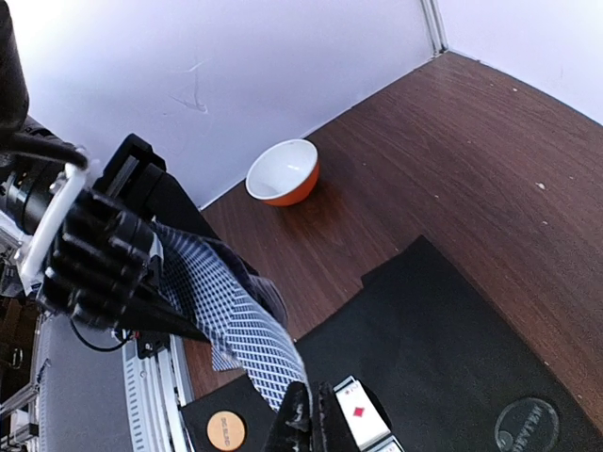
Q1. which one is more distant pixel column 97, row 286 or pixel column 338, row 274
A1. pixel column 338, row 274

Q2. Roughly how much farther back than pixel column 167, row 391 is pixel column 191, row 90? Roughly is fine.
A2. approximately 5 inches

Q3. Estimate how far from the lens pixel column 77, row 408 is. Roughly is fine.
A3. approximately 17 inches

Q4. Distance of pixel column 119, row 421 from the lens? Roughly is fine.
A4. approximately 15 inches

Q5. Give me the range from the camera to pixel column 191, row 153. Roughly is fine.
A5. approximately 23 inches

